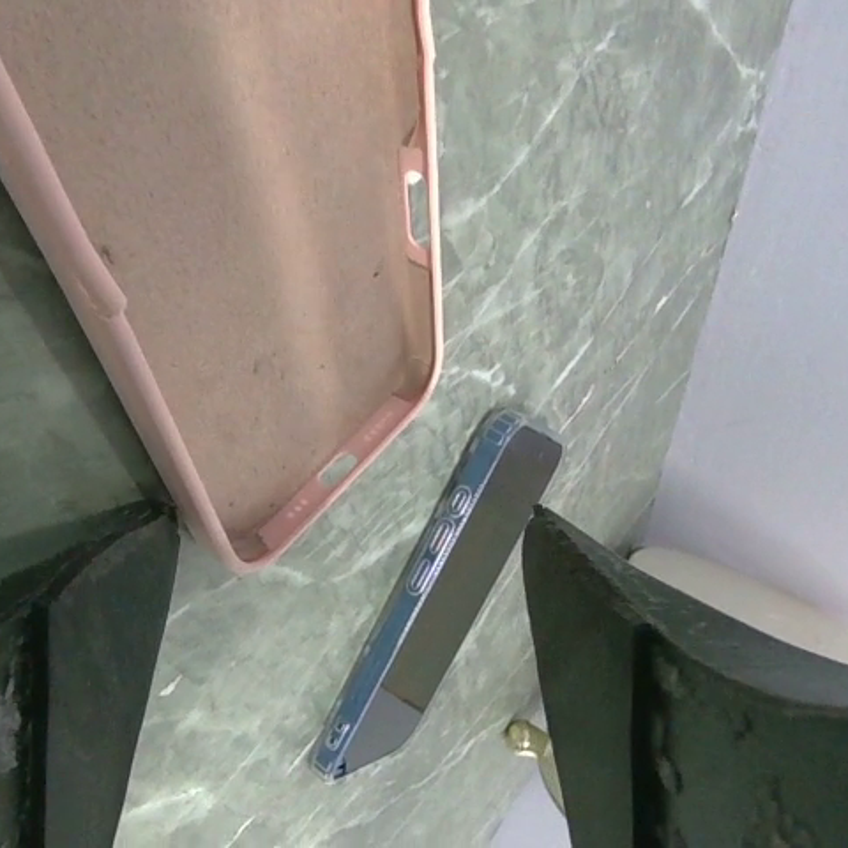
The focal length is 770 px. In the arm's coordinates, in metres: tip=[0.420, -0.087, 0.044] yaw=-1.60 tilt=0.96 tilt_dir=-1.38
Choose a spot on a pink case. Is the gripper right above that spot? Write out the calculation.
Pink case: pixel (205, 131)
Going straight down, the gripper lands at: (252, 465)
Error right in the image ≈ 0.000 m
Error up in the image ≈ 0.070 m
Image right, in the arm's axes = (cos(yaw), sin(yaw)) = (cos(-1.60), sin(-1.60)) = (-0.029, -1.000)
Image up, in the arm's axes = (-sin(yaw), cos(yaw)) = (1.000, -0.029)
Move = error right × image right + error up × image up = 0.000 × (-0.029, -1.000) + 0.070 × (1.000, -0.029) = (0.070, -0.002) m
New position = tip + move = (0.420, -0.087) + (0.070, -0.002) = (0.490, -0.089) m
Distance to move = √(0.070² + (-0.002)²) = 0.070 m
Lined up (within 0.02 m)? 0.070 ≥ 0.02, so no
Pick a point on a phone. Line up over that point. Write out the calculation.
Phone: pixel (513, 454)
Going straight down, the gripper lands at: (252, 465)
Error right in the image ≈ 0.109 m
Error up in the image ≈ -0.071 m
Image right, in the arm's axes = (cos(yaw), sin(yaw)) = (cos(-1.60), sin(-1.60)) = (-0.029, -1.000)
Image up, in the arm's axes = (-sin(yaw), cos(yaw)) = (1.000, -0.029)
Move = error right × image right + error up × image up = 0.109 × (-0.029, -1.000) + (-0.071) × (1.000, -0.029) = (-0.074, -0.107) m
New position = tip + move = (0.420, -0.087) + (-0.074, -0.107) = (0.346, -0.194) m
Distance to move = √((-0.074)² + (-0.107)²) = 0.130 m
Lined up to begin with (within 0.02 m)? 0.130 ≥ 0.02, so no
